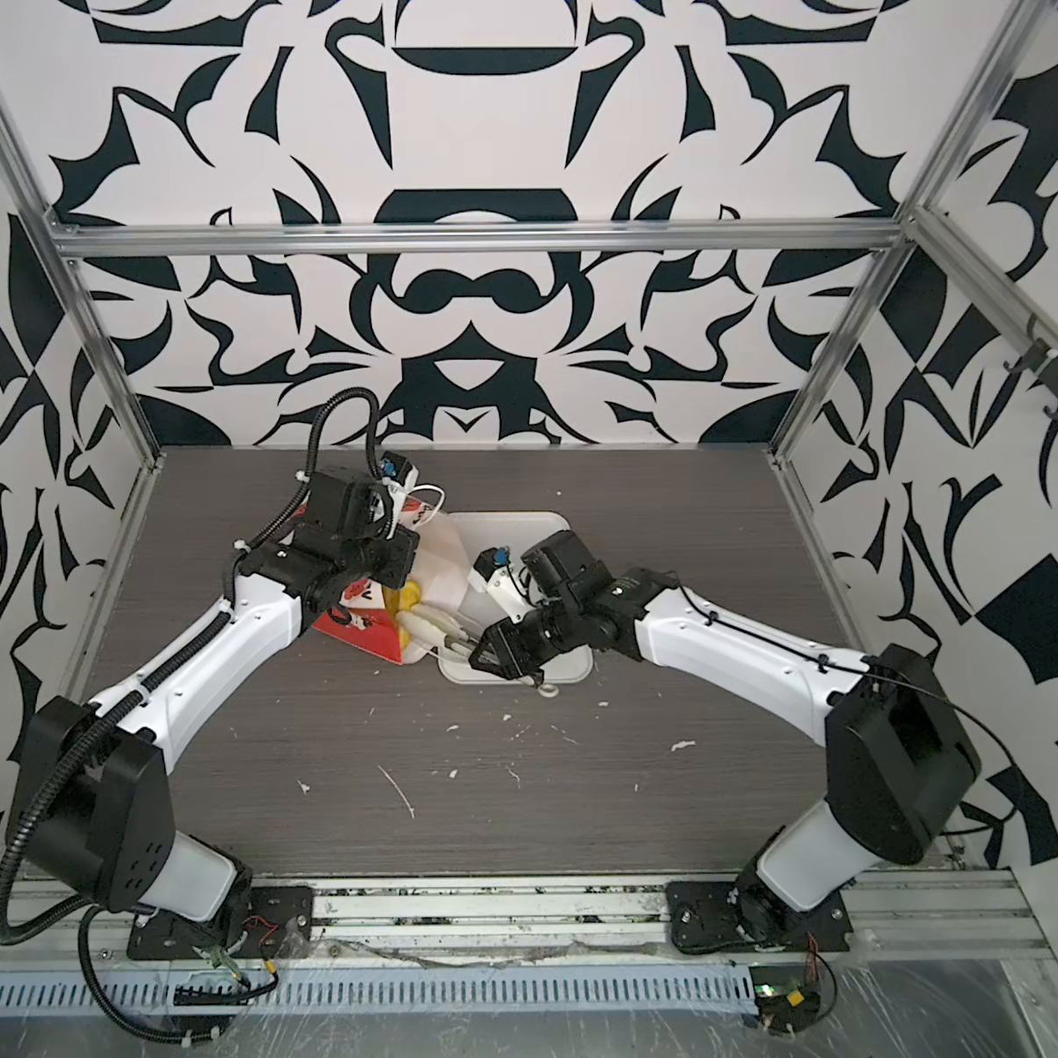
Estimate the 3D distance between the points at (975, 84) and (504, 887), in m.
1.112
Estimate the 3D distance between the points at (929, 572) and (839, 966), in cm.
51.2
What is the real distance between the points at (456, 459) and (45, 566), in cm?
68.4
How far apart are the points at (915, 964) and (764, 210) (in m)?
0.948
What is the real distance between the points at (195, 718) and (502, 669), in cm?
37.4
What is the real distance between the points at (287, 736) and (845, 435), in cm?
99.6
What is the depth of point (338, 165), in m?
0.894
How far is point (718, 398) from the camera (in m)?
1.193
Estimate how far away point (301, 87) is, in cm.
82.0
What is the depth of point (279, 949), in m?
0.728
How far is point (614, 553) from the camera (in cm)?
107.4
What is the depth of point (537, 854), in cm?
79.9
